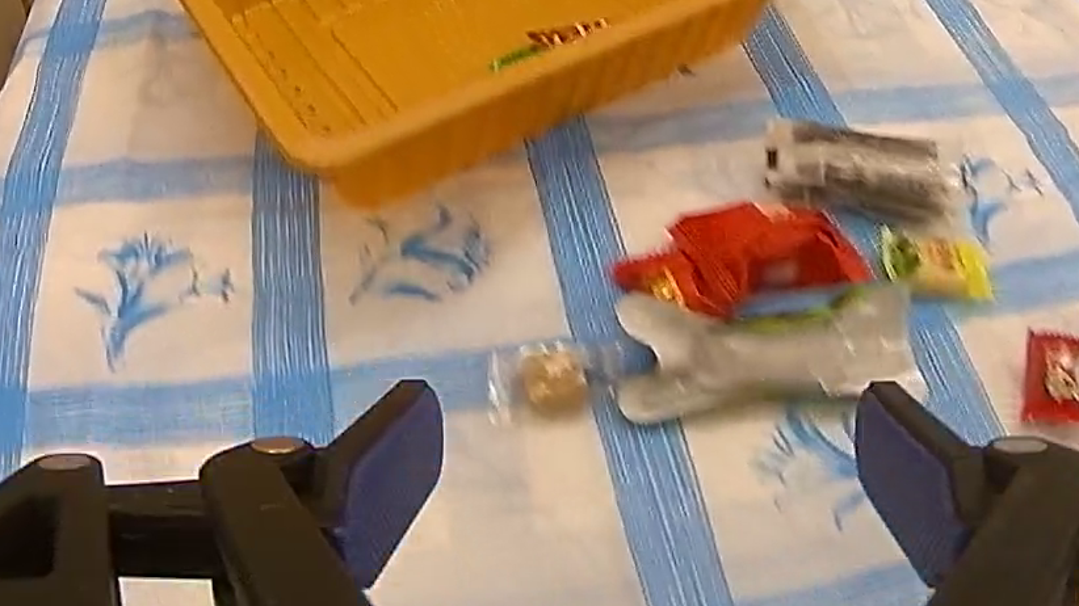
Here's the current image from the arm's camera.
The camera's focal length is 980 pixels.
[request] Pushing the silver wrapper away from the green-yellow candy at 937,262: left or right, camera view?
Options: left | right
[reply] left
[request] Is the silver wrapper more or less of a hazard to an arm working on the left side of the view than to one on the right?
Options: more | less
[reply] less
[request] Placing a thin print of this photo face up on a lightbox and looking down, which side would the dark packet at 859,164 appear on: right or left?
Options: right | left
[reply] right
